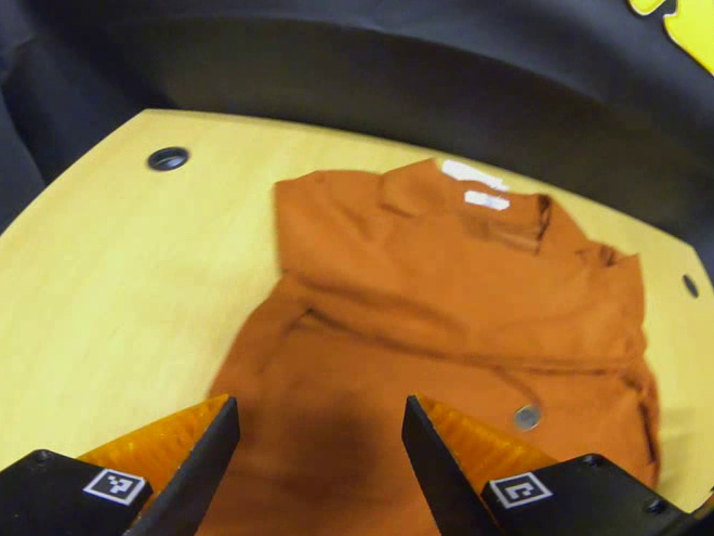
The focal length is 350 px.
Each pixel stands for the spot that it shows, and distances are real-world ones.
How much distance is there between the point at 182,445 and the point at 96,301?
0.740ft

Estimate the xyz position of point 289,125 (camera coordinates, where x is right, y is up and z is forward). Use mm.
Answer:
(-82, 203, 393)

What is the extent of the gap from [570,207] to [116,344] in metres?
0.534

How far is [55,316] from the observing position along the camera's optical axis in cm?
22.3

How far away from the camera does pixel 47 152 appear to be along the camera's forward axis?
0.363 meters

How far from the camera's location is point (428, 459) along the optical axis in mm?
109

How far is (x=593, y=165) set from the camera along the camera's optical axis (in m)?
0.344

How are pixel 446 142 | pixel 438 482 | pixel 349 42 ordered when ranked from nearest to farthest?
1. pixel 438 482
2. pixel 349 42
3. pixel 446 142

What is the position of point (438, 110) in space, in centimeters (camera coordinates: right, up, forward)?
(8.9, 18.7, 32.4)

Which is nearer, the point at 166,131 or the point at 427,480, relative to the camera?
the point at 427,480

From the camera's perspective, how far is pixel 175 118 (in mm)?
385

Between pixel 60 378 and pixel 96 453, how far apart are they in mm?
196

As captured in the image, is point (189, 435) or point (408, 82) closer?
point (189, 435)

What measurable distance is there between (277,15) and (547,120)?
30.1cm

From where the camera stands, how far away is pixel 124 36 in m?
0.245

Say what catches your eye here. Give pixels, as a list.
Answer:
- garment (419, 324)

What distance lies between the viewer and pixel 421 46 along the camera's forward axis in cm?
25.8

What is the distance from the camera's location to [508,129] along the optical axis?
0.328m
